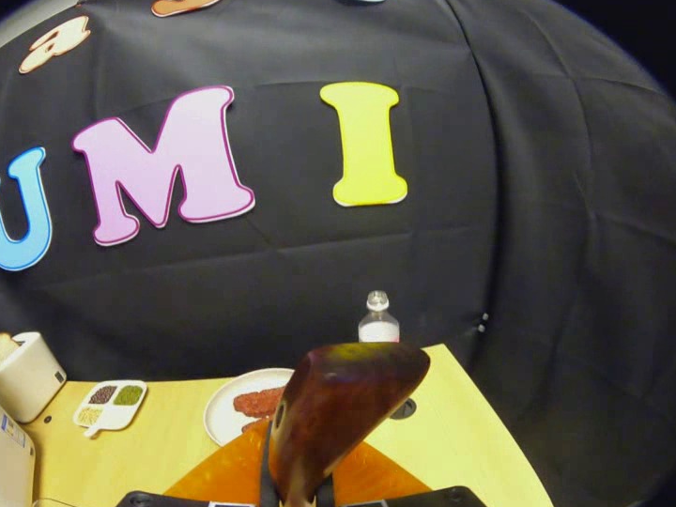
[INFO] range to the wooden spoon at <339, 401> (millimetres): 60
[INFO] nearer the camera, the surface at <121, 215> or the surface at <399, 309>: surface at <121, 215>
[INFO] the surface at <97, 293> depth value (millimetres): 523
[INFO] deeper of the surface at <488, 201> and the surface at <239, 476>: surface at <488, 201>
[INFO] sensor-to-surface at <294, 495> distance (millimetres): 63
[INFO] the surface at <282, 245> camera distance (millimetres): 604
